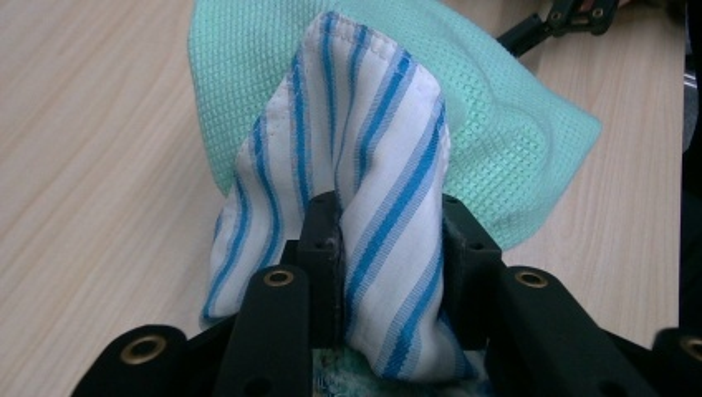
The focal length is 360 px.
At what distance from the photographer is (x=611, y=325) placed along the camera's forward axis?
202 millimetres

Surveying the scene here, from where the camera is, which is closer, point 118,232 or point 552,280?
point 552,280

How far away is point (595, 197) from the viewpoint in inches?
9.04

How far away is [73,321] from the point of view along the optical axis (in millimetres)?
184

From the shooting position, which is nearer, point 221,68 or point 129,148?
point 221,68

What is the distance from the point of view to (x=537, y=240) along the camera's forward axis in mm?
217

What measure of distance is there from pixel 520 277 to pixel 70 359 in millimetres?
213

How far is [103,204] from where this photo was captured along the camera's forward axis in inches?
8.14

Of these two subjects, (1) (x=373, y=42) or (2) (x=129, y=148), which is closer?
(1) (x=373, y=42)

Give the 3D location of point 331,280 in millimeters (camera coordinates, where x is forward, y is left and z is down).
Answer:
(77, 4, 17)

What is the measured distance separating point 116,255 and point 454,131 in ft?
0.629

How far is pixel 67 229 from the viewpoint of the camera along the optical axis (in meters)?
0.200

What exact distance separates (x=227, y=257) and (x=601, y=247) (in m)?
0.219

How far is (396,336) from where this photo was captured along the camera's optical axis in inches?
2.98

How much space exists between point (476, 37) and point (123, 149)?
0.209 meters

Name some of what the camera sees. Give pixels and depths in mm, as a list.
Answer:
- striped cloth [365, 166]: 85 mm

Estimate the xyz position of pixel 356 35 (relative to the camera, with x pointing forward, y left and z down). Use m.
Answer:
(0.086, -0.001, -0.039)

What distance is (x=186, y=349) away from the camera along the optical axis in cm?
6.0
